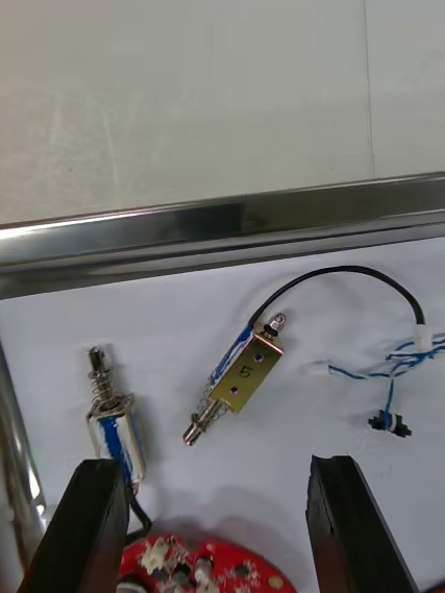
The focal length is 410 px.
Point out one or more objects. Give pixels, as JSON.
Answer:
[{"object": "black cable", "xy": [341, 269]}]

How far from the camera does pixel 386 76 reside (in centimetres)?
14.3

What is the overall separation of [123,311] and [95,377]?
2.8 cm

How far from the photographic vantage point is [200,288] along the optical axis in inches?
6.11

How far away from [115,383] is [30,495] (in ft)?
0.198

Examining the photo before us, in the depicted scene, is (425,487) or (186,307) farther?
(425,487)

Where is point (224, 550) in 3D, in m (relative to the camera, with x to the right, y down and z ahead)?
(0.001, 0.100, 0.165)

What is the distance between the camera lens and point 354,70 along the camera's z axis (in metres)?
0.142

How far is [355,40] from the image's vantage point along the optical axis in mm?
140

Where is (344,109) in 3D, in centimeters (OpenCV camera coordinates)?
(4.4, -6.8, 14.5)

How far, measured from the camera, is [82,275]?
0.150 meters

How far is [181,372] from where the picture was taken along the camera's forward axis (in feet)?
0.533

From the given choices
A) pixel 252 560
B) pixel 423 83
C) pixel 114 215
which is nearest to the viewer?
pixel 114 215

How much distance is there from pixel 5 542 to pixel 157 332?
0.334 ft

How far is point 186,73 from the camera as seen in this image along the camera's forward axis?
0.457 ft

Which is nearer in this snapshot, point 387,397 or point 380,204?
point 380,204

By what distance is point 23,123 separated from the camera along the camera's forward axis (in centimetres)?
14.1

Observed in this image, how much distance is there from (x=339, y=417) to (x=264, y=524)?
0.191ft
